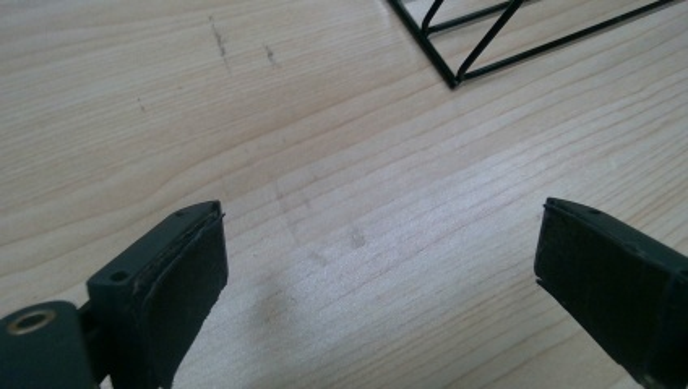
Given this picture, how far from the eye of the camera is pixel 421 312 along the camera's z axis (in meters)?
0.127

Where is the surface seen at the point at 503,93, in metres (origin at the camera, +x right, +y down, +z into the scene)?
(0.074, -0.047, 0.162)

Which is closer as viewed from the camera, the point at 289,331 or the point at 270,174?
the point at 289,331

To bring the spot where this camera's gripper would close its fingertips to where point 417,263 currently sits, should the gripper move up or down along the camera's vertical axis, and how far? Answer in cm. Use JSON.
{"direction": "down", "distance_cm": 1.9}

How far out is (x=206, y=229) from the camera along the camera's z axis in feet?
0.268

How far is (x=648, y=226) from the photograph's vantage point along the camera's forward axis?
0.137 m

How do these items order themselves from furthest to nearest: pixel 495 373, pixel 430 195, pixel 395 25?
pixel 395 25
pixel 430 195
pixel 495 373

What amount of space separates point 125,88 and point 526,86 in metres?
0.189

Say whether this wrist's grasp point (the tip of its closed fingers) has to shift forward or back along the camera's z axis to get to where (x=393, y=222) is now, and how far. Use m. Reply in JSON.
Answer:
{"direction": "forward", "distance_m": 0.026}

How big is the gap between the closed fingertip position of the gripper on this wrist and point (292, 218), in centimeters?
4.1

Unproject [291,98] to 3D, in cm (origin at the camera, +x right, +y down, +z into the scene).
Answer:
(-2.5, -4.5, 16.3)

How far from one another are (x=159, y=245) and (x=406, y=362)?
0.091 meters

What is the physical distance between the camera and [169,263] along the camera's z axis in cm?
6.9

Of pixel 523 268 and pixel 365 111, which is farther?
pixel 365 111

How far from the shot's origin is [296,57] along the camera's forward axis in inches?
6.77

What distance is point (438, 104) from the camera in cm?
16.1

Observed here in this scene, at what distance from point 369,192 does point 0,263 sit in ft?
0.480

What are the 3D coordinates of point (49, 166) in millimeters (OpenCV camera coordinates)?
(-128, -12, 151)

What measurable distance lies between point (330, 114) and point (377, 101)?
0.023 metres

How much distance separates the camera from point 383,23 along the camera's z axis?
0.180 metres

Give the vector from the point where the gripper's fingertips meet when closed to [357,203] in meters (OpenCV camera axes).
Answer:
(-0.004, -0.004, 0.030)

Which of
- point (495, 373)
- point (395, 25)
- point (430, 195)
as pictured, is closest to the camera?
point (495, 373)

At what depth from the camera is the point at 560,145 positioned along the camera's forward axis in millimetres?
152

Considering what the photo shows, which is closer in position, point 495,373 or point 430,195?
point 495,373

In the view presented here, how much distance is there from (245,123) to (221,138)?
0.49 inches

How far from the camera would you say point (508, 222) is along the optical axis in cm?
13.9

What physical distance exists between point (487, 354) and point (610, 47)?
16.0cm
